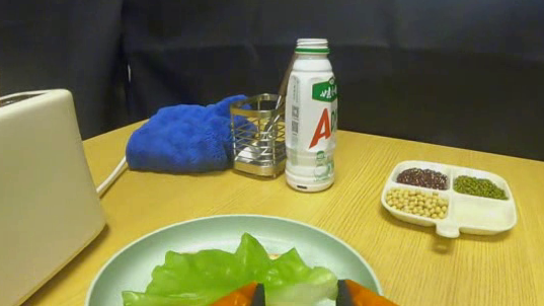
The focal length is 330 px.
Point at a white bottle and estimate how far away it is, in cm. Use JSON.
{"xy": [311, 117], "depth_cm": 37.7}
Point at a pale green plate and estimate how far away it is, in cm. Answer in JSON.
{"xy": [123, 274], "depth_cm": 20.2}
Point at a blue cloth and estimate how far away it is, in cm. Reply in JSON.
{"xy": [184, 137], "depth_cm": 43.2}
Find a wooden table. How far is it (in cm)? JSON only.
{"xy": [518, 274], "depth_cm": 23.8}
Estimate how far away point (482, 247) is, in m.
0.285
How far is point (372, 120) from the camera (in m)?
0.615
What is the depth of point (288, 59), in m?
0.658
